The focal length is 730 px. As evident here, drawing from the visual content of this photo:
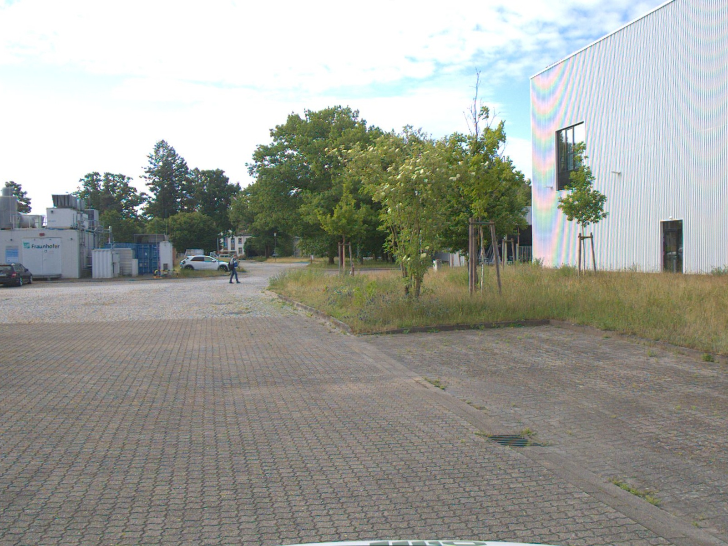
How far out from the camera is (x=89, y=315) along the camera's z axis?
2136cm

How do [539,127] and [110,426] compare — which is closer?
[110,426]

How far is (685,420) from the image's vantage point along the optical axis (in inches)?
278

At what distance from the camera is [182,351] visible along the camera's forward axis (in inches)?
506

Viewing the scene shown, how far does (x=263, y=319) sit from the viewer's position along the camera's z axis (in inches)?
734

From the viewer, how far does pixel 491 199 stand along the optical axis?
1801 centimetres

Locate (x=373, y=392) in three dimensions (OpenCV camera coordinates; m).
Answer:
(0.12, 1.41, 9.04)

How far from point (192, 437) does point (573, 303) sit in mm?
11310

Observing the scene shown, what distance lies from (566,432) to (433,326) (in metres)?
8.10

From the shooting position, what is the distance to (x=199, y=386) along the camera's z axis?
9603 mm

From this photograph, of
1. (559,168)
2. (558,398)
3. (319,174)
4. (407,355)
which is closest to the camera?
(558,398)

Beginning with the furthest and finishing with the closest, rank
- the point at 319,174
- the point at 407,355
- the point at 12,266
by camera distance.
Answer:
1. the point at 319,174
2. the point at 12,266
3. the point at 407,355

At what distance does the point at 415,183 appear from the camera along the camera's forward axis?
590 inches

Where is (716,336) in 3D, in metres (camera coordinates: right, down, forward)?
(5.66, 0.96, 11.61)

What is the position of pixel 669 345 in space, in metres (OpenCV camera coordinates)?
(4.79, 1.08, 11.39)

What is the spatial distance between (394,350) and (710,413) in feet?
19.9

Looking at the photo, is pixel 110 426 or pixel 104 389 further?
pixel 104 389

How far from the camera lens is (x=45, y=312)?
22.4 metres

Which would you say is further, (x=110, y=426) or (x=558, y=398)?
(x=558, y=398)

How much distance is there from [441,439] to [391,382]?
9.63ft

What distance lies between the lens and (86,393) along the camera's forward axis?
9.02 meters

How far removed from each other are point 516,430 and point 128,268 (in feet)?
185

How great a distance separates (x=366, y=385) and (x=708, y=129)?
33.4 m
